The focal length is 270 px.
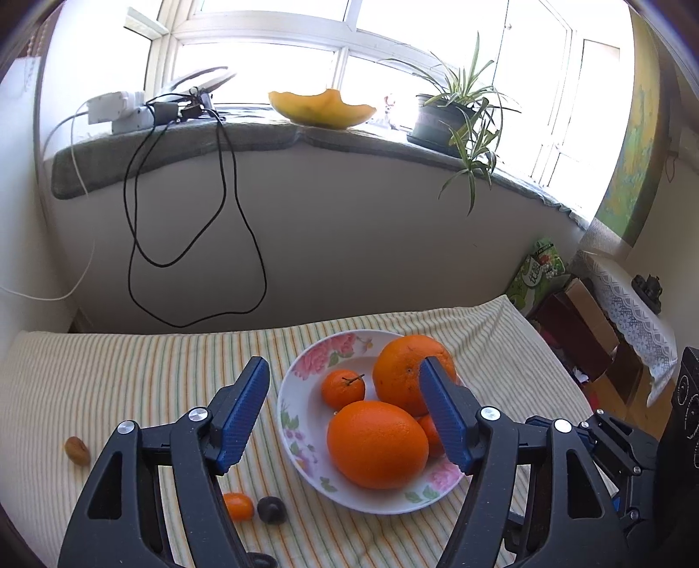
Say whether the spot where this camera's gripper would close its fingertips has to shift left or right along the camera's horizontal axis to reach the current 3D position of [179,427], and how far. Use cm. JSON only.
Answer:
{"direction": "left", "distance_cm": 5.1}

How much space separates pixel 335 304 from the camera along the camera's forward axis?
0.565 meters

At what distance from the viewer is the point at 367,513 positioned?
15.5 cm

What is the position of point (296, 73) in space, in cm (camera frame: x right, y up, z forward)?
(-19.6, 88.0, 81.5)

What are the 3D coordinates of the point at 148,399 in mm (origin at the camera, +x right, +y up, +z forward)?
(-180, -100, 183)

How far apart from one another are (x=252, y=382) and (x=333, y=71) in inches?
46.81

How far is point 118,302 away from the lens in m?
0.369

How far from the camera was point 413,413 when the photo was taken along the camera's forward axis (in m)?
0.201

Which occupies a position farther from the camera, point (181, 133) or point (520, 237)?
point (520, 237)

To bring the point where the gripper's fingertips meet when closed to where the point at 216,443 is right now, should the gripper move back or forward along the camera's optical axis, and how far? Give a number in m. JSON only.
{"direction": "back", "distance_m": 0.066}

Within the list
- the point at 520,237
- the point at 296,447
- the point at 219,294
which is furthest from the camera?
the point at 520,237

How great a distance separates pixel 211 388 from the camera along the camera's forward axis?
214 mm

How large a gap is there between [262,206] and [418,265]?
35.0cm

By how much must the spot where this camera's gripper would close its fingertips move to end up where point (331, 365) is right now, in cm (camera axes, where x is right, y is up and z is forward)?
(-1.2, -3.5, 11.3)

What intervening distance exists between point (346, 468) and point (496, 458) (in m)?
0.131

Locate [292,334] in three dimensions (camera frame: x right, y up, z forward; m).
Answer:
(-0.057, -0.048, 0.287)

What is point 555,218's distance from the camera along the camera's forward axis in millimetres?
631

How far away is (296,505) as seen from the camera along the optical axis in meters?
0.153

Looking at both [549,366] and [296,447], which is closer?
[296,447]

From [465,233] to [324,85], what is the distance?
870 millimetres

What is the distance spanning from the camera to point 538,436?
62mm

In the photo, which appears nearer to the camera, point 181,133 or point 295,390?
point 295,390

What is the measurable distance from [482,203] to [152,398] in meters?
0.649

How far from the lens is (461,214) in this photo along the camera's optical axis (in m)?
0.515

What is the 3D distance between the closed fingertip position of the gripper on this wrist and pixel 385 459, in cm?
7.8

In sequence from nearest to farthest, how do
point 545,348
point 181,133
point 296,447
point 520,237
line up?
point 296,447, point 181,133, point 545,348, point 520,237

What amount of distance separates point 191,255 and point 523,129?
74.10 inches
